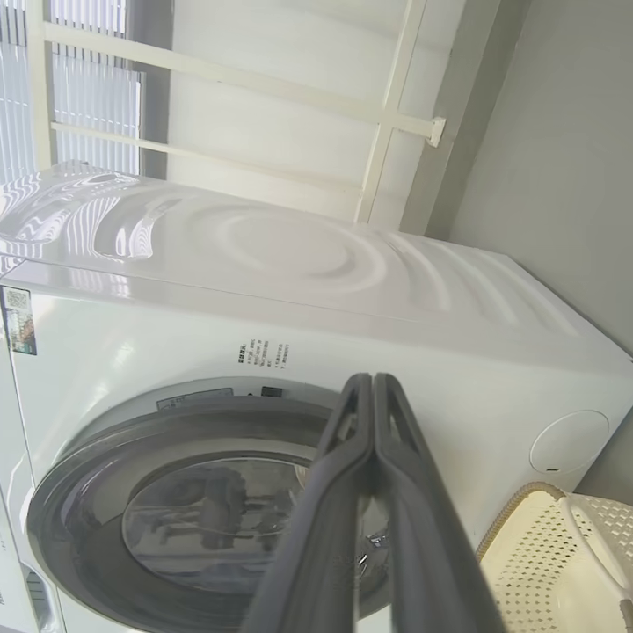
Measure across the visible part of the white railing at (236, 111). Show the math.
Physical span ≈ 94.6 cm
Edges: (32, 111), (398, 111)
Apparent span = 398 - 32 = 366 px
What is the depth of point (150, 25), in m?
1.135
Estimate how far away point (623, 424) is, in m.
0.576
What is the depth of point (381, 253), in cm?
69.7
